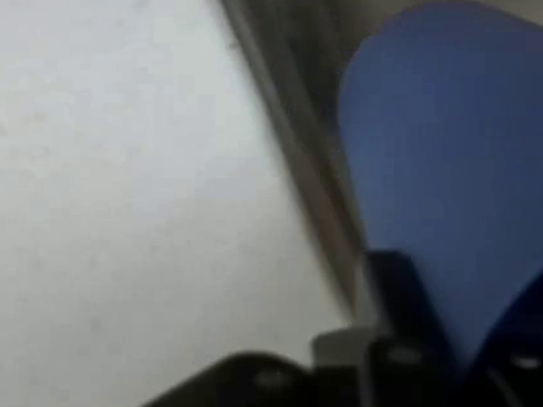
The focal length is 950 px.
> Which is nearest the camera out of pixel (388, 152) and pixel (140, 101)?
pixel (388, 152)
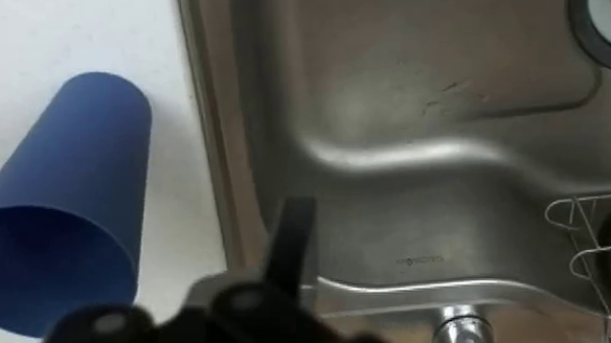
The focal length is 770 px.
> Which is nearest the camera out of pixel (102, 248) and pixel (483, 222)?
pixel (102, 248)
